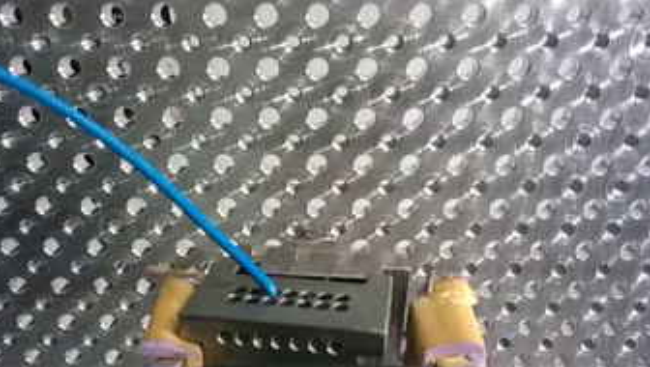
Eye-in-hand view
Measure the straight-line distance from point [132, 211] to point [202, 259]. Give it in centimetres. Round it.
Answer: About 4 cm
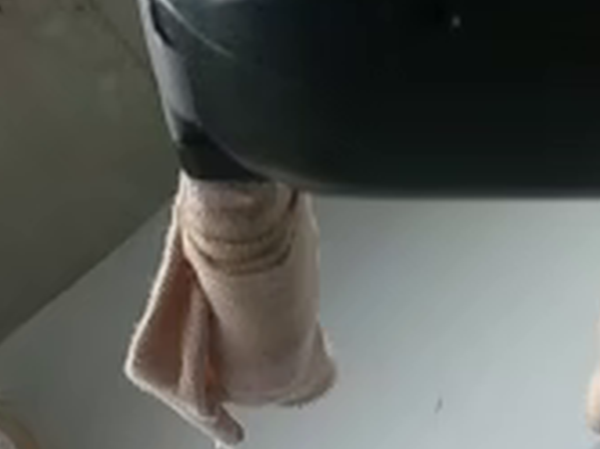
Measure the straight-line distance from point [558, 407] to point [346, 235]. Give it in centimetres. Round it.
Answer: About 67 cm
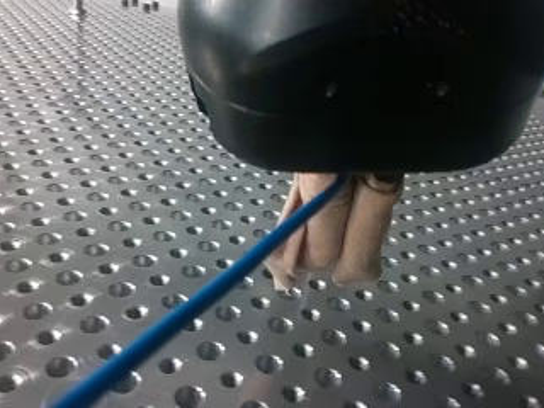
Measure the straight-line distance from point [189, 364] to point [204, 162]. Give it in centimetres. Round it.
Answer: About 16 cm
